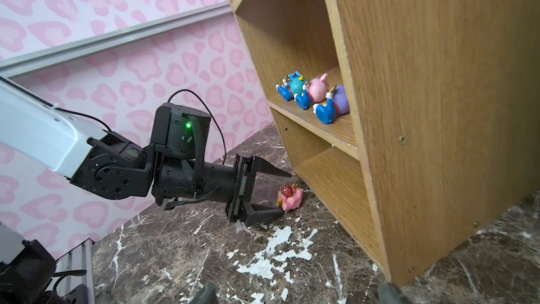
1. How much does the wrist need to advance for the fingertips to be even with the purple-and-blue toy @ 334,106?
The purple-and-blue toy @ 334,106 is 17.5 centimeters ahead.
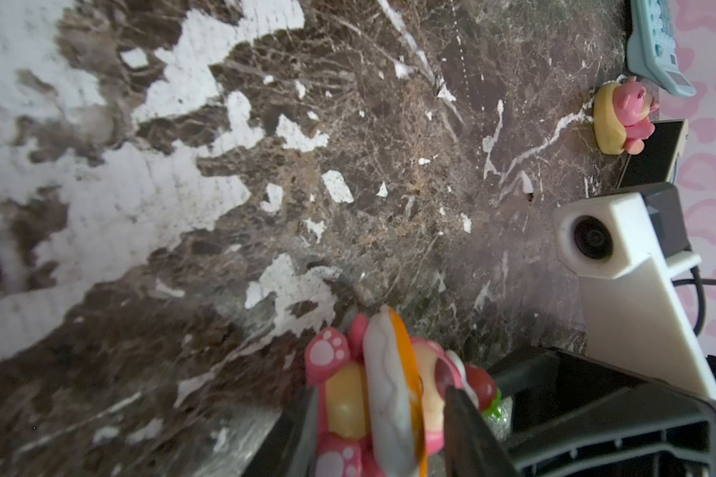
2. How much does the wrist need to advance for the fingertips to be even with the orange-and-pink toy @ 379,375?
The orange-and-pink toy @ 379,375 is 0.5 centimeters ahead.
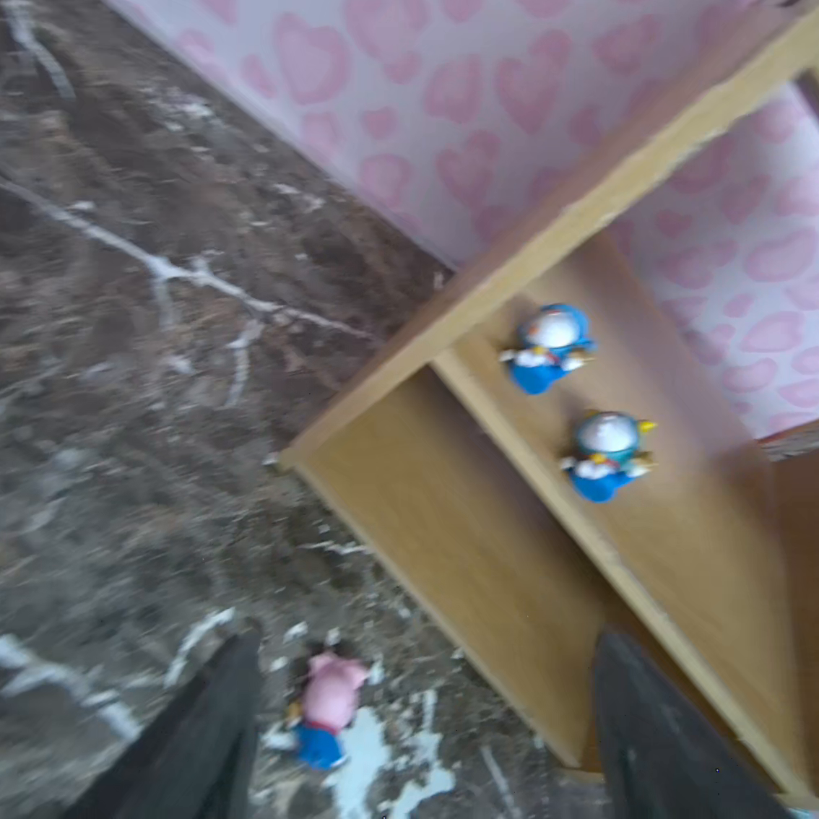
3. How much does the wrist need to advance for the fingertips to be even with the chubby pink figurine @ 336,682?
The chubby pink figurine @ 336,682 is 11.3 centimeters ahead.
